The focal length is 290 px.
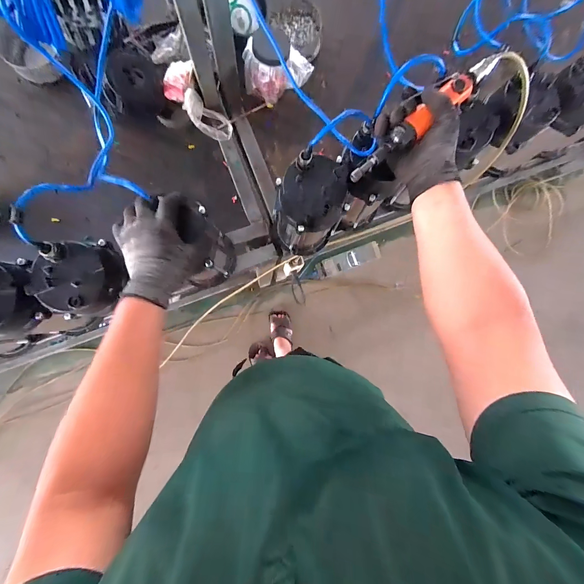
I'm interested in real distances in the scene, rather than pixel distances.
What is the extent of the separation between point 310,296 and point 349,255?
0.293m

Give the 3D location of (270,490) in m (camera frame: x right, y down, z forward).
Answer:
(-0.019, 0.176, 0.256)

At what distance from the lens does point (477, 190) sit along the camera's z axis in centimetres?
152.6

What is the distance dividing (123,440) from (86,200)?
22.94 inches

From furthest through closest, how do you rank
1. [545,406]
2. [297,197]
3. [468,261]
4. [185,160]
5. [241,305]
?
[241,305]
[185,160]
[297,197]
[468,261]
[545,406]

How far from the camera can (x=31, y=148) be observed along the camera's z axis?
71.4 centimetres

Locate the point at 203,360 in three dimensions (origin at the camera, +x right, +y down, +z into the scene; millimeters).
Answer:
(-410, 320, 1345)

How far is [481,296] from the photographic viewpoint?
343 mm

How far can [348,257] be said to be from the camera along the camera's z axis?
1.420 metres

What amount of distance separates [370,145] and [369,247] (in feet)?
3.173

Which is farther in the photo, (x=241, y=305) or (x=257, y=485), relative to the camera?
(x=241, y=305)

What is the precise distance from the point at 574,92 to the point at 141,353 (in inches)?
34.43

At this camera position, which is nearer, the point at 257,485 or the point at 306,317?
the point at 257,485

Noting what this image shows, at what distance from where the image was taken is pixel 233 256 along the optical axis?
70.8 cm

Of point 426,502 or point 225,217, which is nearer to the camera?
point 426,502

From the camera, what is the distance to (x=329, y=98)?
31.24 inches

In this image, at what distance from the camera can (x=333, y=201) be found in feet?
1.608

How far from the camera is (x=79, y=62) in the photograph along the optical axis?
2.218ft

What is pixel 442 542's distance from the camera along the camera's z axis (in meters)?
0.183

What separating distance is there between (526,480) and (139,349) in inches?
16.54

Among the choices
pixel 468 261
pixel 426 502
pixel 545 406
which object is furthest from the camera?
pixel 468 261

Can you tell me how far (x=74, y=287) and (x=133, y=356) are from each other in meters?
0.171

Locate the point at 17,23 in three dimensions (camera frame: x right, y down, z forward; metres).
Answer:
(-0.365, -0.357, 0.384)
